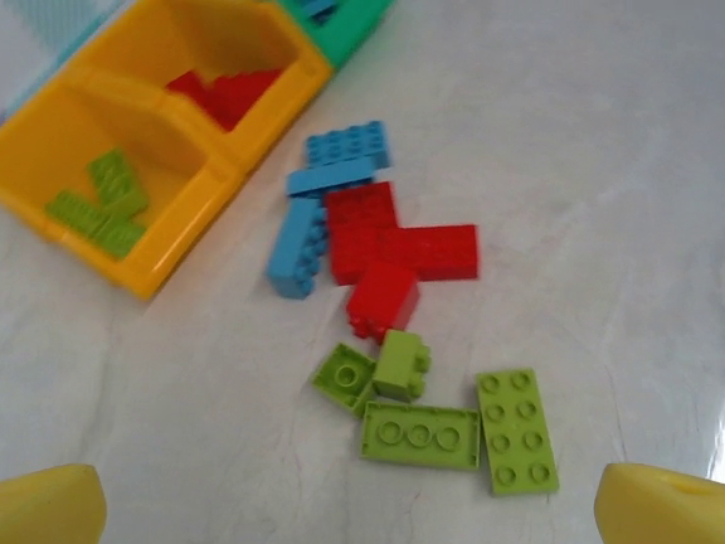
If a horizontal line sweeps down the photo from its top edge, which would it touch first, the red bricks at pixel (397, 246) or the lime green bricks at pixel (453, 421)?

The red bricks.

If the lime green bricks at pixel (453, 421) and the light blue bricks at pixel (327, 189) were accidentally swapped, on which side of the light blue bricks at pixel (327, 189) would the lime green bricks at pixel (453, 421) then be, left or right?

Left.

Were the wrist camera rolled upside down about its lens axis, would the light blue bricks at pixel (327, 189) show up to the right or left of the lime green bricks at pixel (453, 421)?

Right.

